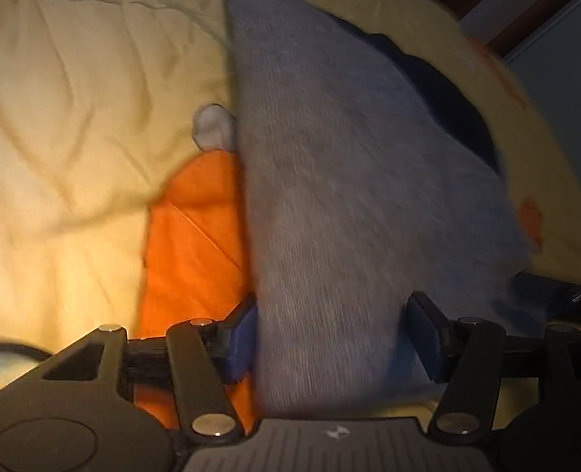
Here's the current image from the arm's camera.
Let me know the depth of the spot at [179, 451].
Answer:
around 2.4 inches
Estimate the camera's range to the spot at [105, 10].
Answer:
around 7.5 inches
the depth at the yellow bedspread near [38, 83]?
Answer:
around 5.9 inches
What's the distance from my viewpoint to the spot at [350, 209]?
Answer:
around 6.6 inches
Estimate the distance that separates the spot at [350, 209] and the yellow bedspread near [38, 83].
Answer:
around 5.9 inches
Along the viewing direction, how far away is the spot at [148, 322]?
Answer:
around 5.2 inches
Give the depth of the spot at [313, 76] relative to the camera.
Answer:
around 7.5 inches
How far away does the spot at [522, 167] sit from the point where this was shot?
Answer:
around 18.6 inches
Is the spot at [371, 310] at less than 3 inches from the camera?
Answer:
nope
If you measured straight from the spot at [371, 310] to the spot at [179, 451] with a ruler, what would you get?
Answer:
around 3.8 inches
